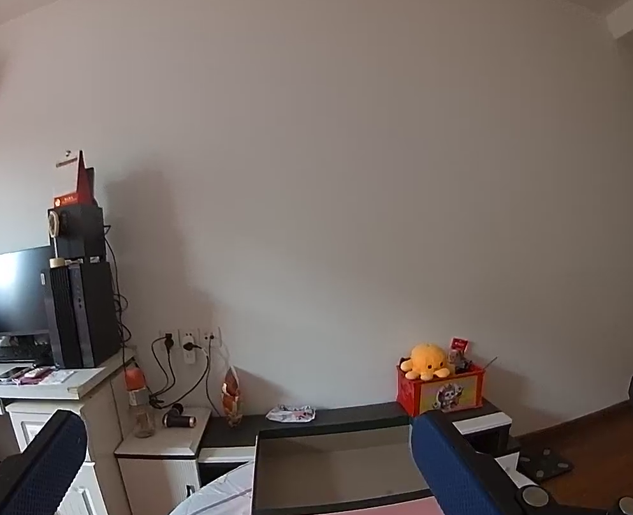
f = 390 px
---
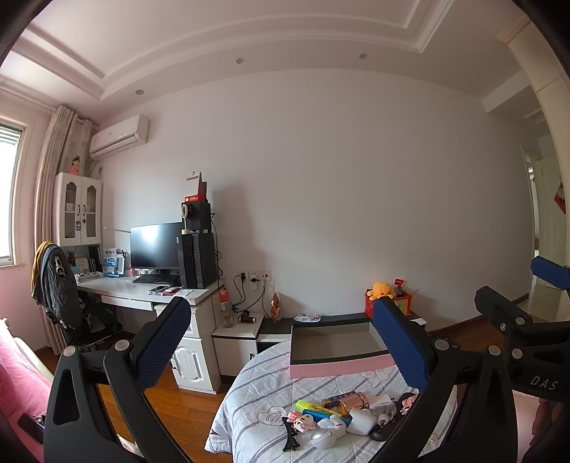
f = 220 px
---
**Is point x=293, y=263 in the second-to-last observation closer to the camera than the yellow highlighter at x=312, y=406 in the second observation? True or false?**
False.

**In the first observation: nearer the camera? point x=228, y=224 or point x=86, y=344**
Point x=86, y=344.

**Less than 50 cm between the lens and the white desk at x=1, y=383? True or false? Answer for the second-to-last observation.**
False.

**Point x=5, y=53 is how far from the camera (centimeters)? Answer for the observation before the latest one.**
140 cm.

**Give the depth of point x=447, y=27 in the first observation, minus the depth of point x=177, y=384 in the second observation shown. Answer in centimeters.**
52 cm.

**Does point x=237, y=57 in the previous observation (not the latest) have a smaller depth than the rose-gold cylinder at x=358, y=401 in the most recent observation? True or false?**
False.

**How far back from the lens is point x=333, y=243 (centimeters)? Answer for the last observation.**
160 cm.

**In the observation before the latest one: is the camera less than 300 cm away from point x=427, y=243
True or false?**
True.

